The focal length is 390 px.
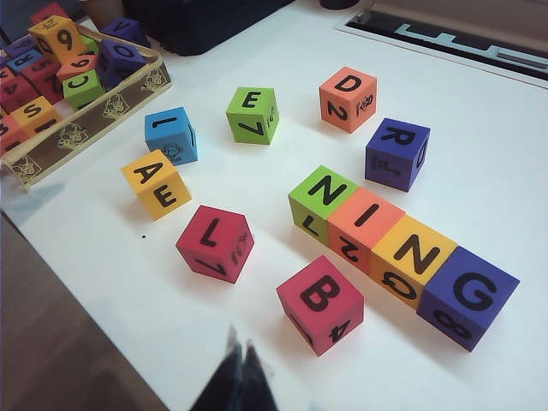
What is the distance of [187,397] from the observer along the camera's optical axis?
12.89 inches

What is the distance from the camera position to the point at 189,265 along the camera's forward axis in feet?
1.292

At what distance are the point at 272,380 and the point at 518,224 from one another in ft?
0.903

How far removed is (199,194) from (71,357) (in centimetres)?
102.1

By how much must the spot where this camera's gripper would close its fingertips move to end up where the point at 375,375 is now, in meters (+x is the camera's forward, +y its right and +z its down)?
(0.221, 0.087, 0.101)

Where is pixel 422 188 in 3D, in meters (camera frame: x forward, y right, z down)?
(0.425, 0.156, -0.017)

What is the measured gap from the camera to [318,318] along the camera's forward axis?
0.300 m

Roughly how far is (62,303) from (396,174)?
1299 millimetres

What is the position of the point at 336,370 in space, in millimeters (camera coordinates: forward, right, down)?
(323, 48, 137)

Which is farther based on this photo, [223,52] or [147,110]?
[223,52]

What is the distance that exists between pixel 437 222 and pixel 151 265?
302 millimetres

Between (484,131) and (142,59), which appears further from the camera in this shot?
(142,59)

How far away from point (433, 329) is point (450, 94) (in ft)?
1.051

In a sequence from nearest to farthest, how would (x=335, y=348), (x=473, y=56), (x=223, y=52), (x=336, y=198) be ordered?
(x=335, y=348) < (x=336, y=198) < (x=473, y=56) < (x=223, y=52)

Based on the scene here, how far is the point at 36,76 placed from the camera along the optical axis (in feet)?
1.965

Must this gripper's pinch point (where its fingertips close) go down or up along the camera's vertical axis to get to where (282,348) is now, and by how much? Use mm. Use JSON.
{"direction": "down", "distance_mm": 89}

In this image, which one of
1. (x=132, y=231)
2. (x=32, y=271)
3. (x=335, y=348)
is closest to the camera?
(x=335, y=348)

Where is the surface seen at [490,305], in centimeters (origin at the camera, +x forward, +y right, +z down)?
(28.8, 15.5, 7.4)

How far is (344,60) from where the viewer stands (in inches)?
23.48

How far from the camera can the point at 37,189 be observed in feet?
1.709

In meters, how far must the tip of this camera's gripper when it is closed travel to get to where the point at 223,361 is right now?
0.268

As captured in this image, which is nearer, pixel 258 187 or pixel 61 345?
pixel 258 187

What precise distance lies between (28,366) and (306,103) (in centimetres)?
122.0

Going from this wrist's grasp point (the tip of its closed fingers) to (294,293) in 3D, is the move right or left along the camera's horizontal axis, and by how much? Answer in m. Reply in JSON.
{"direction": "right", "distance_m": 0.022}

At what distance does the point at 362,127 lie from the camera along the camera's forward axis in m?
0.499

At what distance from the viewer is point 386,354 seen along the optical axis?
1.065 ft

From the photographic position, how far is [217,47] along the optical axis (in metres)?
0.680
